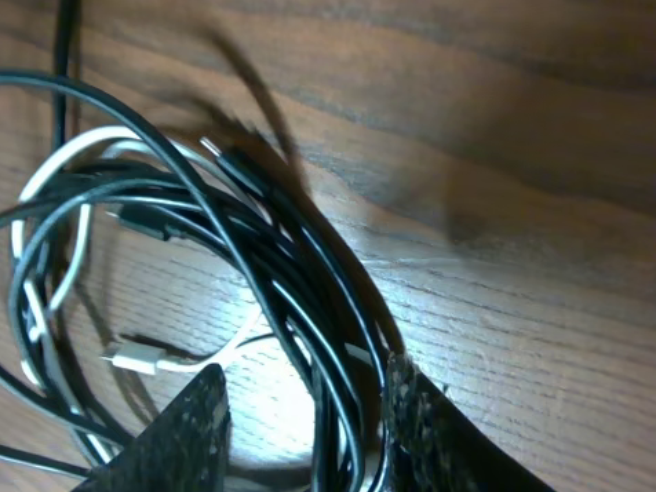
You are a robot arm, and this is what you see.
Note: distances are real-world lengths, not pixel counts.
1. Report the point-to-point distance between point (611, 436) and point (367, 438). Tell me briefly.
~7 cm
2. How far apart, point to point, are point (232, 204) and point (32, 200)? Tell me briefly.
About 8 cm, straight-line.
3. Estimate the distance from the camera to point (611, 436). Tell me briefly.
Estimated at 13 cm.
